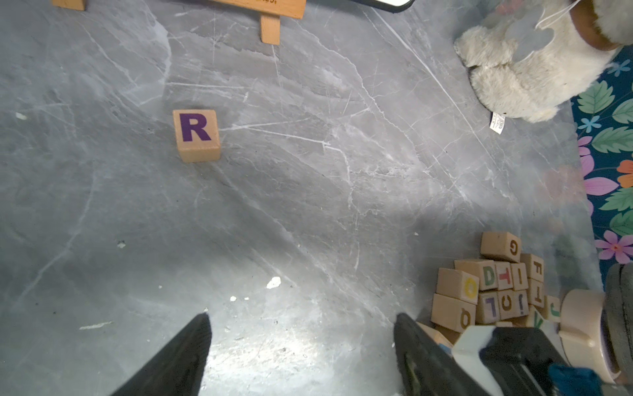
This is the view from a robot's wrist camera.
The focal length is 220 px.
Question: Find the offset of the toy @ (194, 122) from the fingertip point, expressed in the gripper frame. (in cm)
Answer: Left: 8.2 cm / up: 6.1 cm / forward: 10.7 cm

Question: How far forward along the gripper's axis does the light-wood letter block @ (499, 244) sit relative to the gripper's fingertips? (in cm)
Answer: 16.5 cm

Question: If you want to line up with the light-wood letter block @ (499, 244), is it a left or a right move?
Answer: Right

